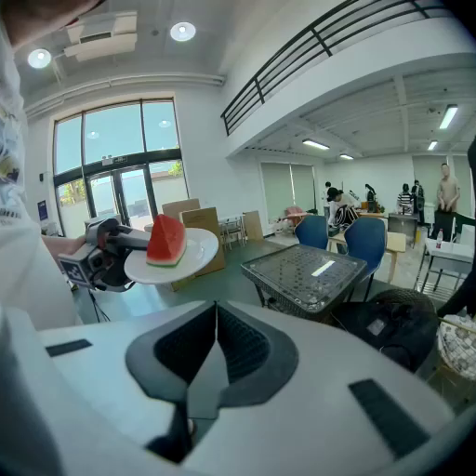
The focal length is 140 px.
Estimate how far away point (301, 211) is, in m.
4.725
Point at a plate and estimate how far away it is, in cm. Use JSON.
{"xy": [193, 257], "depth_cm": 19.4}
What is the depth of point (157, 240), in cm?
18.6
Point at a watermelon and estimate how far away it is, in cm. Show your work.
Location: (167, 241)
Edges: (151, 237), (185, 246)
Apparent size = √((185 − 151)² + (246 − 237)²) = 35 px
True size ≈ 5.1 cm
Distance from the camera = focal length × true size ÷ apparent size = 140 × 5.1 ÷ 35 = 20.4 cm
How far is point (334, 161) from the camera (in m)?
4.658
